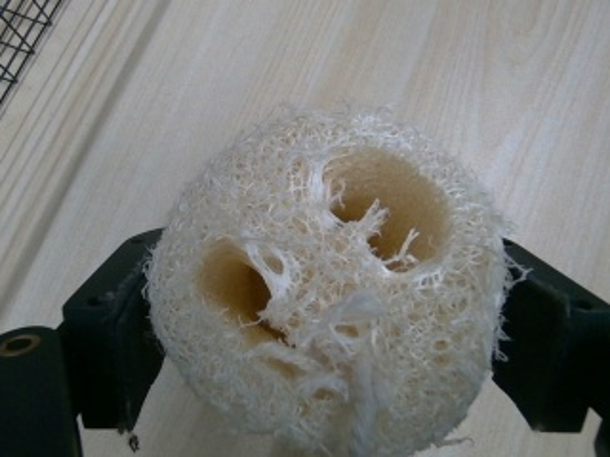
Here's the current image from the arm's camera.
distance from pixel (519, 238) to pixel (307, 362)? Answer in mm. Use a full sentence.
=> The distance of pixel (519, 238) from pixel (307, 362) is about 125 mm.
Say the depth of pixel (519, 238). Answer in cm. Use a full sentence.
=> Looking through the camera, pixel (519, 238) is about 15.7 cm away.
